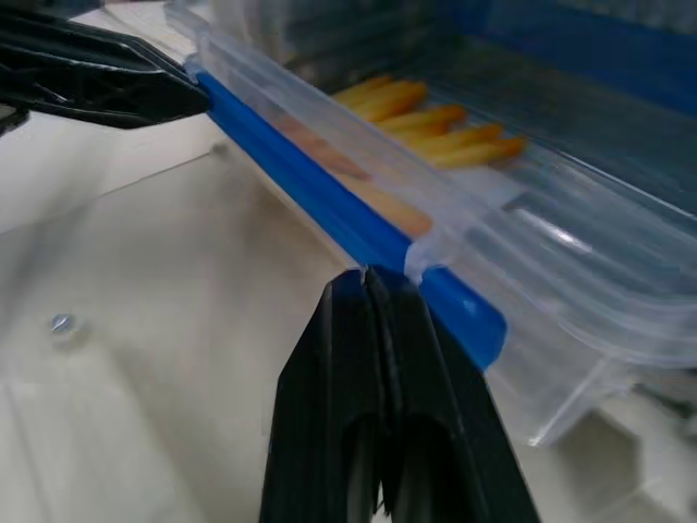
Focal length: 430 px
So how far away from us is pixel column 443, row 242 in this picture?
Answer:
10.4cm
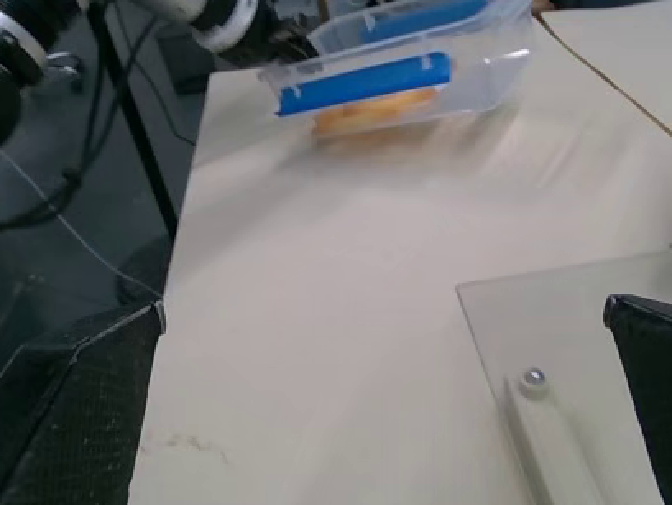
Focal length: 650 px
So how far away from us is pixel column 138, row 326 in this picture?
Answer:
9.2cm
